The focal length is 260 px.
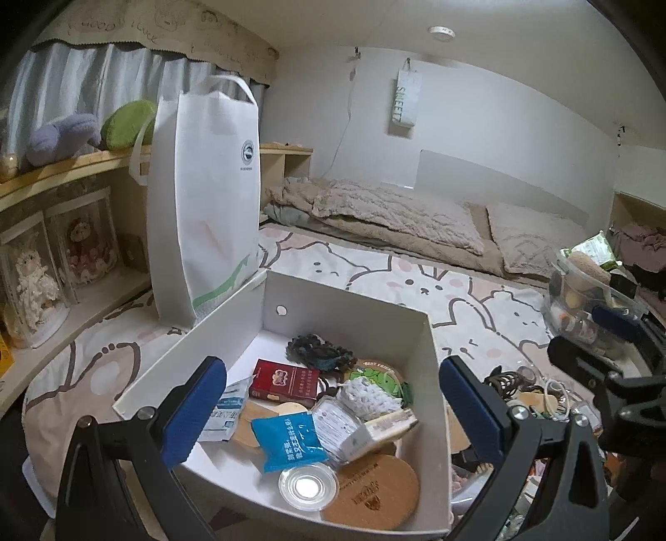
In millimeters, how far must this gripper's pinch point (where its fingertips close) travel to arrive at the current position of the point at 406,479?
171

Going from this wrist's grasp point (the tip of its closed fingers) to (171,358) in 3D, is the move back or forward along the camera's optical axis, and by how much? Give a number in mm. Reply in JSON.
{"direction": "forward", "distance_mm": 72}

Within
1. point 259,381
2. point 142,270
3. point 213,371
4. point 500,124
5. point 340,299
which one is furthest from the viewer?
point 500,124

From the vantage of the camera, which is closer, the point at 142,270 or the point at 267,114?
the point at 142,270

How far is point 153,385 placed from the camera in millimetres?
177

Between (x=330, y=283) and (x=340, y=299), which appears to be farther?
(x=330, y=283)

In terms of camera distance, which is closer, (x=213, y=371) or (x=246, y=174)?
(x=213, y=371)

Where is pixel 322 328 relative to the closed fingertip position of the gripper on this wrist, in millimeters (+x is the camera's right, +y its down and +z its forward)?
(-12, 35, 280)

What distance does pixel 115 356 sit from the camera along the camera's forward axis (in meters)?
0.28

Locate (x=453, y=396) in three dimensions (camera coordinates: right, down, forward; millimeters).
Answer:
(51, 47, 91)

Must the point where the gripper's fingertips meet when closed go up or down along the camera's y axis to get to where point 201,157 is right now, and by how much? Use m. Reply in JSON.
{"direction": "up", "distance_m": 0.220}

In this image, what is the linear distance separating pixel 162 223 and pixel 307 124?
1174 millimetres

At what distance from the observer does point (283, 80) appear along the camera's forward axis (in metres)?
1.07

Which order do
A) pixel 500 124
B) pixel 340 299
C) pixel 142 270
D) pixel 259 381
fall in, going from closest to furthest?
pixel 259 381, pixel 340 299, pixel 142 270, pixel 500 124

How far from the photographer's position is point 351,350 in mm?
411

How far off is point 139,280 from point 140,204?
16.4 cm

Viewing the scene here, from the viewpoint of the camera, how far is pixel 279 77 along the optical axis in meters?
1.07

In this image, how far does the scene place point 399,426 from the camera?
0.23m

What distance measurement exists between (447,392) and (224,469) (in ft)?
0.81

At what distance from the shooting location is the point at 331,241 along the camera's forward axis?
2.736 ft

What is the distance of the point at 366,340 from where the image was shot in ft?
1.31

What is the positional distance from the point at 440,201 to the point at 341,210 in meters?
0.49

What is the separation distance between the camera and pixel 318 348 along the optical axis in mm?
370

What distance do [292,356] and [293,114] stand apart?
1.31 m

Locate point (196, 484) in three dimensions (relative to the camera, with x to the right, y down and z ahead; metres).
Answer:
(-0.109, 0.161, 0.138)

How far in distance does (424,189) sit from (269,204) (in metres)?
0.77

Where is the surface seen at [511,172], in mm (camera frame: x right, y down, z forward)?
(953, -594, 1000)
